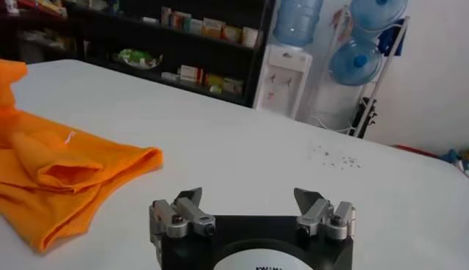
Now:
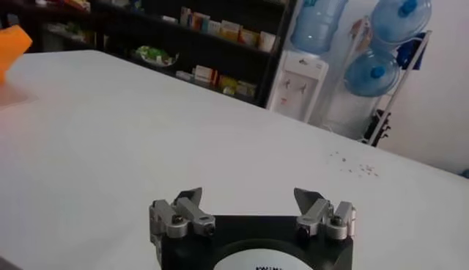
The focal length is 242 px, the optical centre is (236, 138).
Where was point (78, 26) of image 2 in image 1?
[56, 32]
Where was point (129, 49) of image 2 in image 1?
[111, 53]
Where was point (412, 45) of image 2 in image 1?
[392, 32]
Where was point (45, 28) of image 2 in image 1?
[21, 37]
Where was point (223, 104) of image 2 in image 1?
[209, 105]
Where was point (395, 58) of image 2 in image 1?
[377, 45]
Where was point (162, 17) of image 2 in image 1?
[142, 19]
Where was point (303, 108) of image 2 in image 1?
[291, 101]
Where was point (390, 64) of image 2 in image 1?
[373, 52]
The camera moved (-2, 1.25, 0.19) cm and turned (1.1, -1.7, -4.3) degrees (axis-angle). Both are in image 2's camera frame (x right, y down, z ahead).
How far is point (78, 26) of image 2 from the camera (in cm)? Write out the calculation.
Same point in image 1: (56, 32)
Lens distortion: small
Without the rotation = (56, 32) rotated by (-1.1, 1.7, 4.3) degrees = (76, 27)
Parallax in x = 76 - 78 = -2 px, too small to triangulate
Depth by eye ≈ 226.2 cm
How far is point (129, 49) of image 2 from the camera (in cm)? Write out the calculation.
Same point in image 1: (111, 53)
Lens distortion: small
Without the rotation = (111, 53) rotated by (-1.1, 1.7, 4.3) degrees = (127, 51)
Parallax in x = 127 - 129 = -2 px, too small to triangulate
Depth by eye ≈ 209.9 cm
